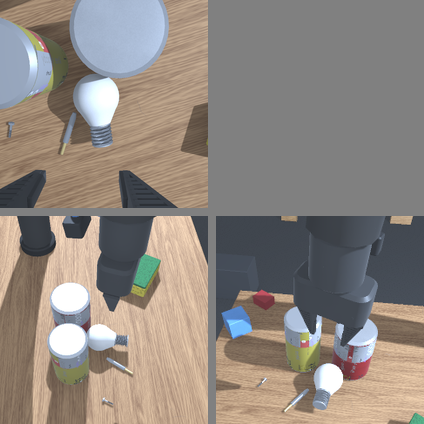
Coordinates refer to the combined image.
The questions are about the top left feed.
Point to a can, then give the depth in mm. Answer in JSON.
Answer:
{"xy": [11, 63], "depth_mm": 151}

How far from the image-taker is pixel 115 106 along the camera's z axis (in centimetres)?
24.1

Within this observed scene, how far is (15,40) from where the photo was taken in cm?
14.8

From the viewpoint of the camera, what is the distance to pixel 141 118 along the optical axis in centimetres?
27.9

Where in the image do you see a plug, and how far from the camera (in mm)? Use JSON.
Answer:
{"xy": [68, 131], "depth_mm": 278}

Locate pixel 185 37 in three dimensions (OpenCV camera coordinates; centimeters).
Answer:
(10.0, -8.1, 26.1)

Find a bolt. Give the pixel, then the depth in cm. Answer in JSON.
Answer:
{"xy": [11, 125], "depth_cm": 27.9}

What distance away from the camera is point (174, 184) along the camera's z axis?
0.294 metres

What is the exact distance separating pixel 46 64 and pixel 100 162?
0.545 feet

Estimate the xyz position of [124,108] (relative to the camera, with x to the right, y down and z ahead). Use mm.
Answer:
(27, 6, 278)

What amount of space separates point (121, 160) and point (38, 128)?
4.68 inches

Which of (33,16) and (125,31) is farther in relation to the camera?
(33,16)

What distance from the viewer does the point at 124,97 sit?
0.276 meters

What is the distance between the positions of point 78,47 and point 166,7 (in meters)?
0.153

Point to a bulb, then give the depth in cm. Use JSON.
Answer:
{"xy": [97, 106], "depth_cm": 22.6}

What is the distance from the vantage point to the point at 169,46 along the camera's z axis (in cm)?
26.3

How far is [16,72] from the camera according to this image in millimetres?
152

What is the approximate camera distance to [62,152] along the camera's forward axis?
0.285 meters

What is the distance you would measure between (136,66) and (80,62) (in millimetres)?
124
